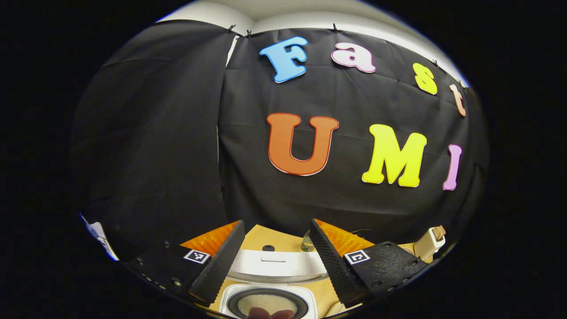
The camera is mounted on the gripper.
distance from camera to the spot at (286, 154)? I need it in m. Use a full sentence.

In camera coordinates, the spot at (286, 154) has a depth of 0.630 m.

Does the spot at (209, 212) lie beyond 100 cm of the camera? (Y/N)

N

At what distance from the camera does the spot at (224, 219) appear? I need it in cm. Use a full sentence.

The spot at (224, 219) appears at a camera distance of 72.1 cm.

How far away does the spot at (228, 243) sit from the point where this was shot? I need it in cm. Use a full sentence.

Along the camera's viewing axis, the spot at (228, 243) is 9.3 cm out.

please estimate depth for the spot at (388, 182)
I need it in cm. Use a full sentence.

The spot at (388, 182) appears at a camera distance of 50.4 cm.

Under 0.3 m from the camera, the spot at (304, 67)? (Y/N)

N

